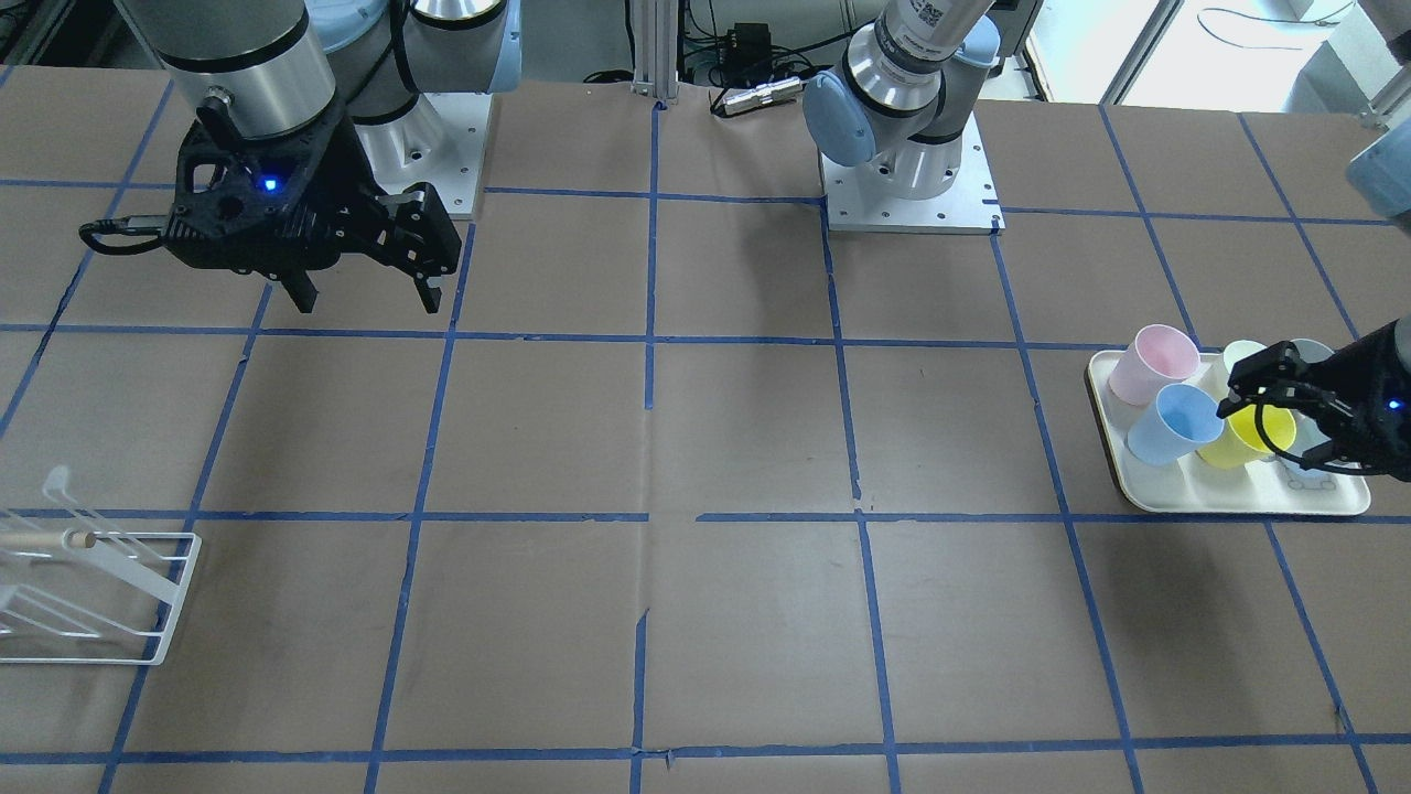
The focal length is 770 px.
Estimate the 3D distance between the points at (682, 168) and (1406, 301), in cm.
102.1
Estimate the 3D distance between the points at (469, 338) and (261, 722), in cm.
46.4
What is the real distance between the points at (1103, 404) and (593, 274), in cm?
66.8
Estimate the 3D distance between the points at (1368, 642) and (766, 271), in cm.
79.0
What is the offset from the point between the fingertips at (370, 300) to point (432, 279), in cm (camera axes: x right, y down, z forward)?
5.6, -1.1, -3.0
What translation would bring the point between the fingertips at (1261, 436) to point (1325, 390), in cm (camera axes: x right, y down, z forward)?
-0.8, -4.3, -8.8
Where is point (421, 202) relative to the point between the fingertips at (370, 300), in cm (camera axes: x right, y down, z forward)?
6.9, -5.1, -8.4
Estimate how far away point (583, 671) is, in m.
0.770
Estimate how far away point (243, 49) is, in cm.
37.1
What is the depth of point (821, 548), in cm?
84.2
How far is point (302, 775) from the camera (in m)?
0.713
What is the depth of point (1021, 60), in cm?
225.1
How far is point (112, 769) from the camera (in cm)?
70.6
